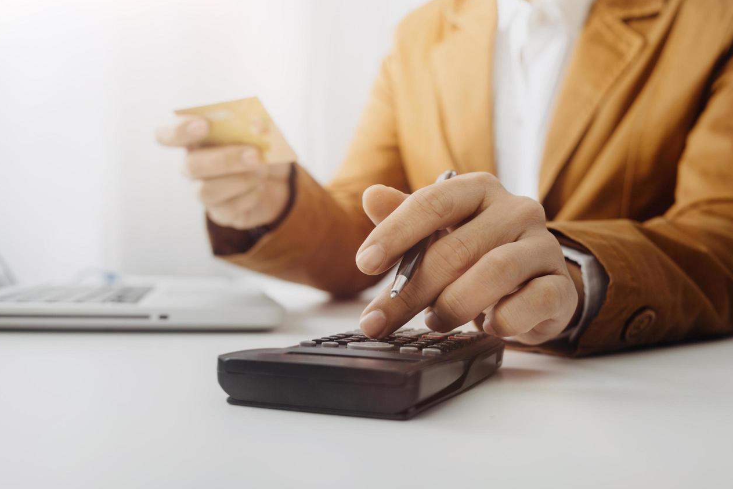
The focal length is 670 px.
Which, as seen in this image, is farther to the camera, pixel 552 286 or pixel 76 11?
pixel 76 11

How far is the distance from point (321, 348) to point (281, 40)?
156 centimetres

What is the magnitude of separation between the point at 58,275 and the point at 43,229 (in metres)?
0.12

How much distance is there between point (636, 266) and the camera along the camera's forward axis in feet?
1.98

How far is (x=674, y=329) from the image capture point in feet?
2.08

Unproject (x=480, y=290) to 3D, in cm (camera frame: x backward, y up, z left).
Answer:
(-45, -3, -8)

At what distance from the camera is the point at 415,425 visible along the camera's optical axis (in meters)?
0.35

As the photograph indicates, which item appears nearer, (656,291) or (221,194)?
(656,291)

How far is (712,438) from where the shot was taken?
13.7 inches

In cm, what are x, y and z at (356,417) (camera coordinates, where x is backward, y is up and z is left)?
(-36, -9, 1)

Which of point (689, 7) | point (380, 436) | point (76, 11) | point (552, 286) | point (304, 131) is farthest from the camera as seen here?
point (304, 131)

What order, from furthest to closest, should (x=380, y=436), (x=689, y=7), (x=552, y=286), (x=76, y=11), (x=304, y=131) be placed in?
(x=304, y=131) > (x=76, y=11) > (x=689, y=7) > (x=552, y=286) > (x=380, y=436)

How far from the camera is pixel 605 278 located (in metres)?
0.59

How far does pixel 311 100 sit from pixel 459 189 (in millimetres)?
1479

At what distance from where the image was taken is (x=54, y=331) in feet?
2.26

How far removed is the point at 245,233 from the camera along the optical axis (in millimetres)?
953

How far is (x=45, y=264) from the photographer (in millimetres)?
1620

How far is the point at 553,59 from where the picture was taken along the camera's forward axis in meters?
1.15

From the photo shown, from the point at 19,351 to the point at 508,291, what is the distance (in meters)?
0.42

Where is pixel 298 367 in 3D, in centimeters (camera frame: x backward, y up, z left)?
(-36, -7, 4)

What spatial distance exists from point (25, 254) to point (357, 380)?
149 centimetres

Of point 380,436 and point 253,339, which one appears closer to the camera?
point 380,436

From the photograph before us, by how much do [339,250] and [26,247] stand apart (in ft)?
3.12
